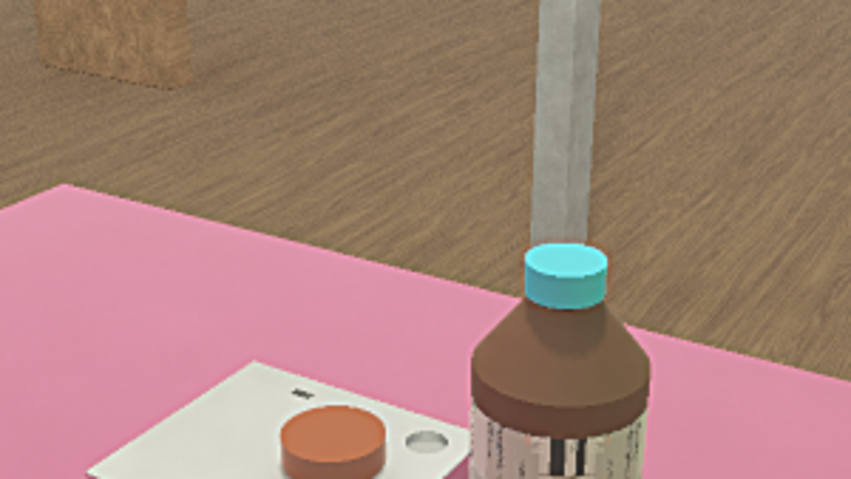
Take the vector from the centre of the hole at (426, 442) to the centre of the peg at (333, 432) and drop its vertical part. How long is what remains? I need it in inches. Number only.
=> 1.7
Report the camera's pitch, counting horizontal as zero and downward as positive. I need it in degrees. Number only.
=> 23
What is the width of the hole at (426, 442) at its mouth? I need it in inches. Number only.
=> 0.8
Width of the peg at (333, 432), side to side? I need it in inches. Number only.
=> 1.8
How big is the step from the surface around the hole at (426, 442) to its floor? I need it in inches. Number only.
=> 0.2
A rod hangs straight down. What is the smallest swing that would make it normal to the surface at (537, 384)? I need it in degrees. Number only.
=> 52
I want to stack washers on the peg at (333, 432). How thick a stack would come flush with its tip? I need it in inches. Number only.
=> 0.5
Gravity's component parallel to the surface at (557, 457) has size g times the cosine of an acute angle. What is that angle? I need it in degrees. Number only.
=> 0
